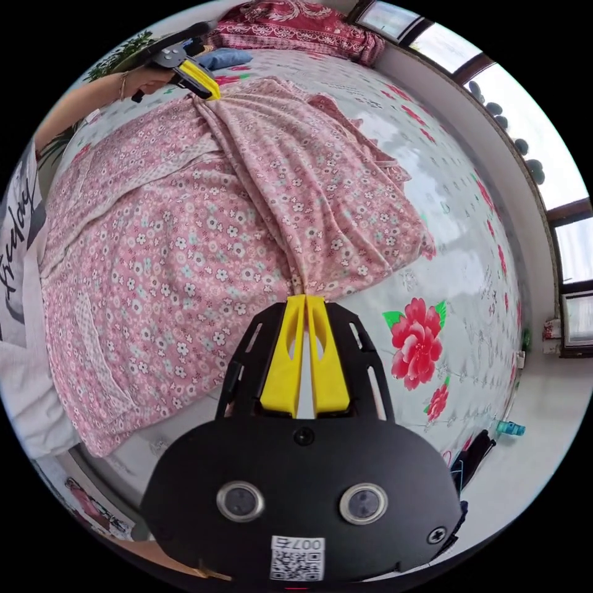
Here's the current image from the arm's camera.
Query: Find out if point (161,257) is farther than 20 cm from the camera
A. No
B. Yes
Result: A.
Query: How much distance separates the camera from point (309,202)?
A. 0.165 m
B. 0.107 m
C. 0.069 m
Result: A.
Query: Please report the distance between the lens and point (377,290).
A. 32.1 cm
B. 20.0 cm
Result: B.
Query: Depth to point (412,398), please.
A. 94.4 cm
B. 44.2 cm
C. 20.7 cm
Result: C.
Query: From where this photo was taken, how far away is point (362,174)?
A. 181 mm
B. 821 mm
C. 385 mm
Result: A.
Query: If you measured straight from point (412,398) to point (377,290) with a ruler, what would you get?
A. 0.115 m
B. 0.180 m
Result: B.
